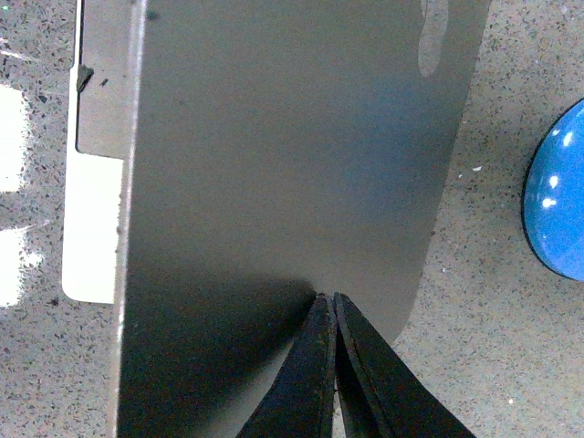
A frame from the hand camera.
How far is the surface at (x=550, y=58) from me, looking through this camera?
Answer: 23.4 centimetres
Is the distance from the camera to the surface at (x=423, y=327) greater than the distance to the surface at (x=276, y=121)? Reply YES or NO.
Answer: YES
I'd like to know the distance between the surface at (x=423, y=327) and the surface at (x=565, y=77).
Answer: 19.4 centimetres
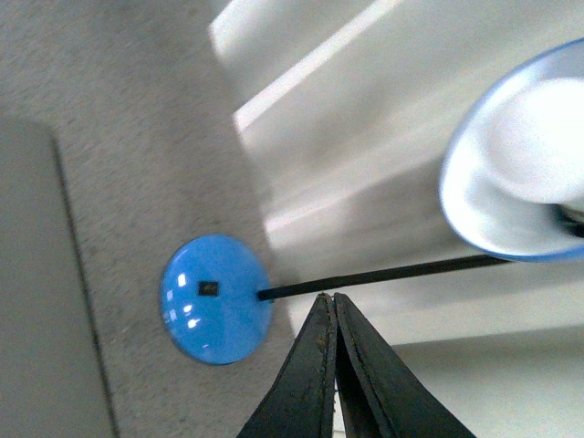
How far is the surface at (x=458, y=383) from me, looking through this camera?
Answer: 34.2 centimetres
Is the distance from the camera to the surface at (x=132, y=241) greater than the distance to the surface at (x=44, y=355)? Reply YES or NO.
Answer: YES
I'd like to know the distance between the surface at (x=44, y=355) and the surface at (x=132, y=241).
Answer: 12.2 centimetres
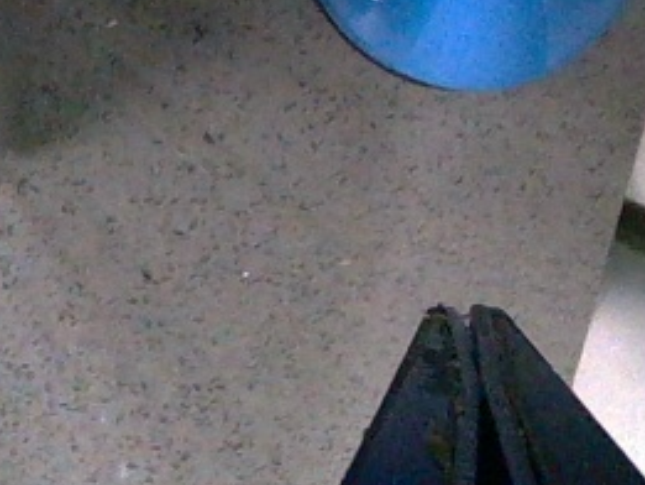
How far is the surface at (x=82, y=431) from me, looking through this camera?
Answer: 32.1 centimetres
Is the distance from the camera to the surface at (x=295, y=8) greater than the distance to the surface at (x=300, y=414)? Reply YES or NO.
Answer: NO
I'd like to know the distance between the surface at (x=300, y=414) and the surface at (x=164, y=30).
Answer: 14.4 centimetres
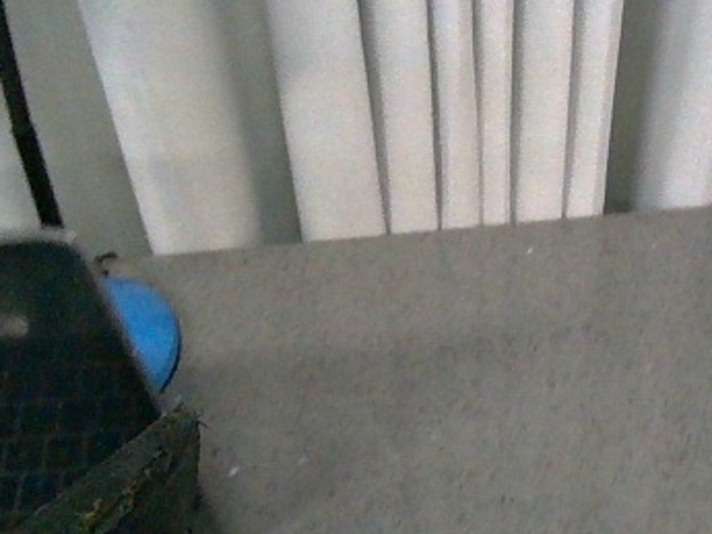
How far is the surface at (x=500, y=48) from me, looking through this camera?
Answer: 47.9 centimetres
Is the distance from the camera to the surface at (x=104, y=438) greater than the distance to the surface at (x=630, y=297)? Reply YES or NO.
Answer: NO
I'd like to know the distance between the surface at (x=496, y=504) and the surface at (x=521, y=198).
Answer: 23.7 centimetres
